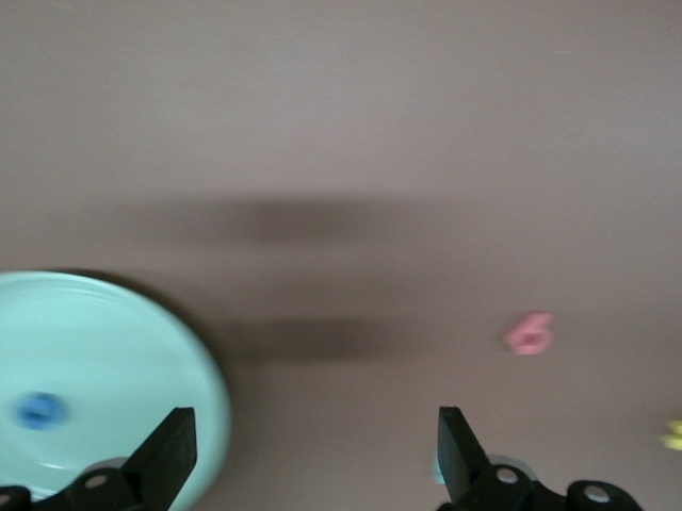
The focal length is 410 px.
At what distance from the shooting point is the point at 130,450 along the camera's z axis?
0.960 feet

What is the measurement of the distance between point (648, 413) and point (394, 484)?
0.737 ft

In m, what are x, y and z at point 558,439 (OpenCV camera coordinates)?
(0.181, 0.151, 0.345)

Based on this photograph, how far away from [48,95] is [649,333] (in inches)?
17.86

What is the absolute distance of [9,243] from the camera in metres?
0.255

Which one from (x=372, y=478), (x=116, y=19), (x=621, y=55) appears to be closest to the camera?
(x=116, y=19)

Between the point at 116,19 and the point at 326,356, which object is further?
the point at 326,356

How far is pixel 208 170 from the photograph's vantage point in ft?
0.849

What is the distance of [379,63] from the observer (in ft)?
0.835

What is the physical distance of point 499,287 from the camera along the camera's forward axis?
11.92 inches

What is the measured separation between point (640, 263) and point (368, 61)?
0.252 metres

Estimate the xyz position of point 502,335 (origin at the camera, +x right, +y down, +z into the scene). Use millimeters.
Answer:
(120, 58, 313)

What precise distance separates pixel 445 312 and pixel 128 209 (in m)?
0.226

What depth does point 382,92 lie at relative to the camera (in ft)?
0.849

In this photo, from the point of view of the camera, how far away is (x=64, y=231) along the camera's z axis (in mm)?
258

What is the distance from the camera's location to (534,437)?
13.44 inches

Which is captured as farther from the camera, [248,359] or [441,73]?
[248,359]
